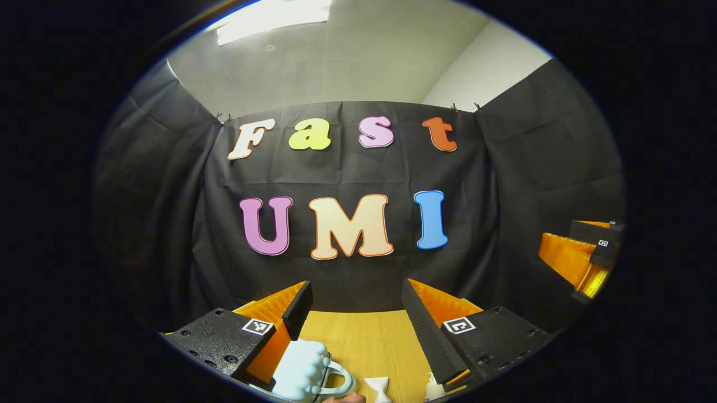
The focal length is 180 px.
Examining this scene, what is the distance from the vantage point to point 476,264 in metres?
0.671

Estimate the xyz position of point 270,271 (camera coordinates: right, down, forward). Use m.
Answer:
(-0.389, 0.340, 0.676)

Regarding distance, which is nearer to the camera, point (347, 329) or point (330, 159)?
point (347, 329)

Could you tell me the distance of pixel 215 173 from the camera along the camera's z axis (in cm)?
72.8

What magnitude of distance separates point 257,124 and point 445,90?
2.133m

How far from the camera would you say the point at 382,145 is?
2.617 ft

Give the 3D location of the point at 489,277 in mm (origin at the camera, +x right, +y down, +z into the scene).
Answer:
(620, 396, 613)

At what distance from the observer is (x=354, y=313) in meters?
0.653

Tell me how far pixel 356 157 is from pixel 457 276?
773 millimetres

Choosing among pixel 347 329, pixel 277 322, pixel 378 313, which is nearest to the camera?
pixel 277 322

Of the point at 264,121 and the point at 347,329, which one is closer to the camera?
the point at 347,329

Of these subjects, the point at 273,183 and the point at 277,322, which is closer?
the point at 277,322

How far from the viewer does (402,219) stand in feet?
2.330

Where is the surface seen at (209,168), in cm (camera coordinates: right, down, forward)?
(-82.1, -22.4, 72.3)

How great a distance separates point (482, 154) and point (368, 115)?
2.232 feet

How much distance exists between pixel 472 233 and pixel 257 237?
3.197 feet

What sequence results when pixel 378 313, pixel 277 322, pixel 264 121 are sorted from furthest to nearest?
pixel 264 121 > pixel 378 313 > pixel 277 322

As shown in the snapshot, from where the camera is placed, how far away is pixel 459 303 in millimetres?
85

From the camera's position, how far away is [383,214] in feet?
2.308

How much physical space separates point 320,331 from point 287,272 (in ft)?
1.045

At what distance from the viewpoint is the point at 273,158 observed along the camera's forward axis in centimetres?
75.0

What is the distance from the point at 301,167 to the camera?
0.739m

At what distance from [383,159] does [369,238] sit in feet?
1.257
